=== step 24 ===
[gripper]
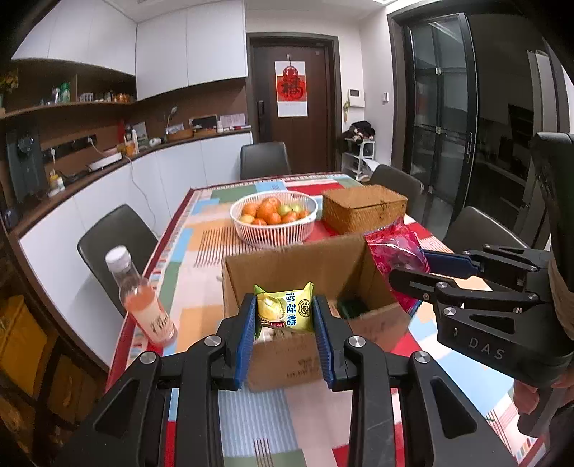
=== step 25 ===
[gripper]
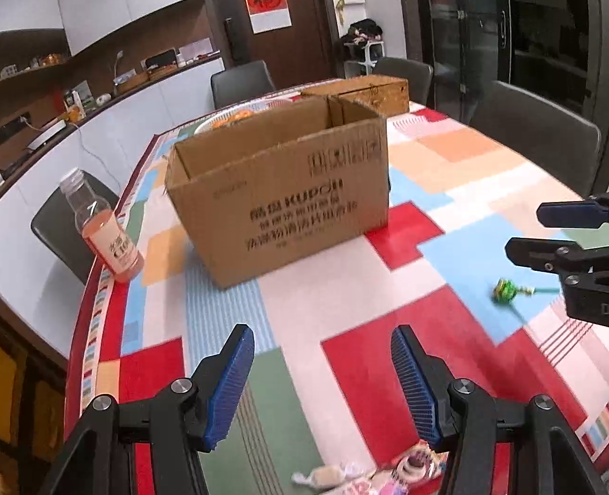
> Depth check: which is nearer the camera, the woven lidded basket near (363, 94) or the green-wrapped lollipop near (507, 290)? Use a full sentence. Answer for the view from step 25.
For the woven lidded basket near (363, 94) versus the green-wrapped lollipop near (507, 290), closer to the camera is the green-wrapped lollipop.
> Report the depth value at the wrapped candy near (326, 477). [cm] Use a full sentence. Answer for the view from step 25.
The distance from the camera to the wrapped candy near (326, 477) comes out to 16.7 cm.
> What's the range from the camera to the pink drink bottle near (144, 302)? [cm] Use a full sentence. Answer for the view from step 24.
The pink drink bottle near (144, 302) is at a depth of 28.2 cm.
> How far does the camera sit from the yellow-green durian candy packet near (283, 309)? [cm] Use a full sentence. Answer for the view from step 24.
From where the picture was taken, the yellow-green durian candy packet near (283, 309) is about 11.3 cm away.
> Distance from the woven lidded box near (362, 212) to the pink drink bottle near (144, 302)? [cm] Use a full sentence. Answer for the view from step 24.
From the pink drink bottle near (144, 302) to the woven lidded box near (362, 212) it is 54.7 cm.
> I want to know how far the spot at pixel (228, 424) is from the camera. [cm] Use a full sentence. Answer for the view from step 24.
The depth of the spot at pixel (228, 424) is 22.3 cm.
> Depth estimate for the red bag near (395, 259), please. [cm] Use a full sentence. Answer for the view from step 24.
The distance from the camera to the red bag near (395, 259) is 15.5 cm.
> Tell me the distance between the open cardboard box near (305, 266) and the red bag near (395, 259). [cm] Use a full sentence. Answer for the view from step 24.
As the crow flies, the open cardboard box near (305, 266) to the red bag near (395, 259) is 19.1 cm.
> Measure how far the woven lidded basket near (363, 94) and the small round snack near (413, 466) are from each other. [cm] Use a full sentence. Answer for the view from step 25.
Between the woven lidded basket near (363, 94) and the small round snack near (413, 466), the distance is 68.5 cm.
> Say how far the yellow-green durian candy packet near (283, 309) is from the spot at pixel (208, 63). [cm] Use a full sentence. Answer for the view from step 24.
From the yellow-green durian candy packet near (283, 309) to the spot at pixel (208, 63) it is 204.1 cm.
